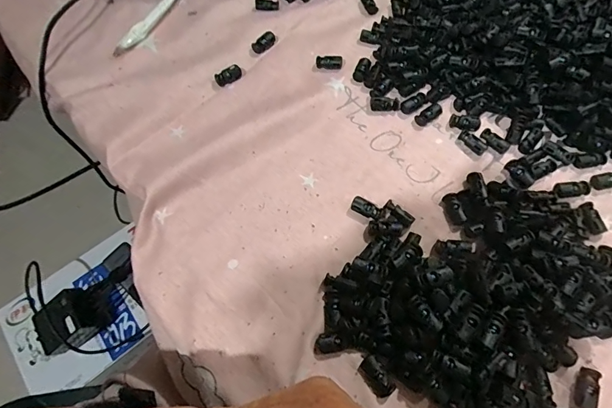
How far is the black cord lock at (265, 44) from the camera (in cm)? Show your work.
Edge pixels: (253, 52), (274, 34)
Actual size ≈ 3.0 cm
Size in pixels = sqrt((274 - 253)^2 + (52 - 34)^2) = 28 px
Focal length ≈ 390 px
Depth = focal length * actual size / size in pixels = 390 * 3.0 / 28 = 41.8 cm
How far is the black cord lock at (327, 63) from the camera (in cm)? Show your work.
Edge pixels: (315, 63), (343, 63)
Actual size ≈ 2.9 cm
Size in pixels = 343 - 315 = 28 px
Depth = focal length * actual size / size in pixels = 390 * 2.9 / 28 = 40.4 cm
